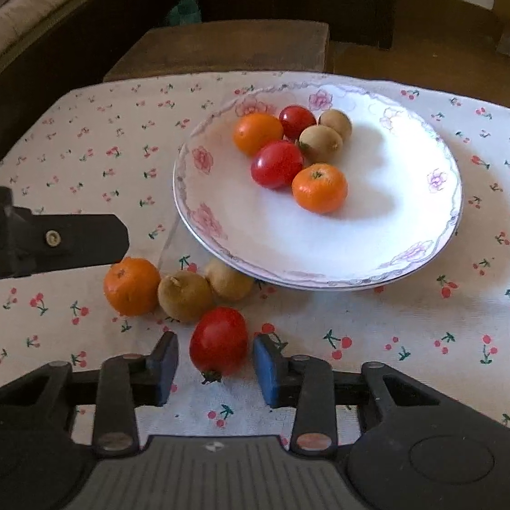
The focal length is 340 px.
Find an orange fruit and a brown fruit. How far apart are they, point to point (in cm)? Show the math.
Orange fruit: pixel (133, 280), depth ≈ 18.4 cm
Brown fruit: pixel (184, 294), depth ≈ 17.9 cm
Offset across the image ≈ 2.9 cm
Depth offset = 18.4 − 17.9 = 0.5 cm
Total distance = √(offset across the image² + depth offset²) = √(2.9² + 0.5²) = 2.9 cm
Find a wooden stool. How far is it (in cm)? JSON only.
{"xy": [227, 45], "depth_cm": 36.3}
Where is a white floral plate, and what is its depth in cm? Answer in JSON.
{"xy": [398, 216], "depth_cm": 19.2}
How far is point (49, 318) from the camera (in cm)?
21.3
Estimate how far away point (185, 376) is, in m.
0.18
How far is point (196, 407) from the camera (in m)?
0.17
